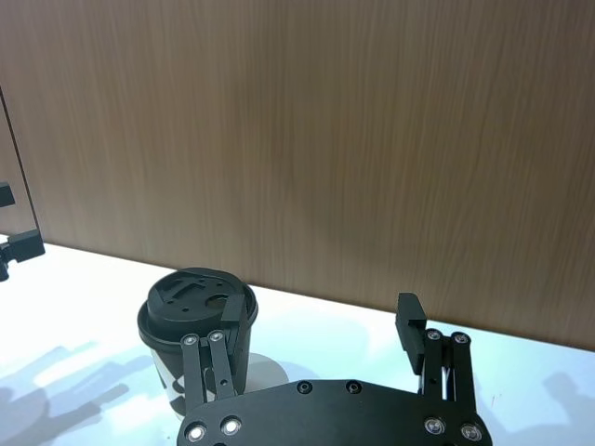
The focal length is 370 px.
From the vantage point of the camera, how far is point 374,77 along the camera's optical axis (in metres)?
0.35

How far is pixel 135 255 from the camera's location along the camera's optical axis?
0.55 metres

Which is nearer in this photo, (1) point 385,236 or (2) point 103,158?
(1) point 385,236

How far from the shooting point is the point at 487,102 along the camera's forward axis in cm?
32.8

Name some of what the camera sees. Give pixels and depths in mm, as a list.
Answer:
- cup (196, 308): 264 mm

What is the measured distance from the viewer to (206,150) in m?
0.44

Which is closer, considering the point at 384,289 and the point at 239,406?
the point at 239,406

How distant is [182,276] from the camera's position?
303 millimetres

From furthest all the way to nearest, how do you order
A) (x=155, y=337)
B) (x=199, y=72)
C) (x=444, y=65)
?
(x=199, y=72) → (x=444, y=65) → (x=155, y=337)

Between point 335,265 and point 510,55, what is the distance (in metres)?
0.27

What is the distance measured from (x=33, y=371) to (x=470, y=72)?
1.617ft

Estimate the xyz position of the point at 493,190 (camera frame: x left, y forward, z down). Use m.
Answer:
(-0.189, 0.354, -0.033)

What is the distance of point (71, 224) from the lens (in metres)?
0.57

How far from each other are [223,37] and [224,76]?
39mm

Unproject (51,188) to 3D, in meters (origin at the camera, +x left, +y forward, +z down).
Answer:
(0.381, 0.556, -0.054)

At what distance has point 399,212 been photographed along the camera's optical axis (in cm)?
39.3

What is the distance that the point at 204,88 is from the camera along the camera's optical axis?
414mm

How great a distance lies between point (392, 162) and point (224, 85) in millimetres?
203
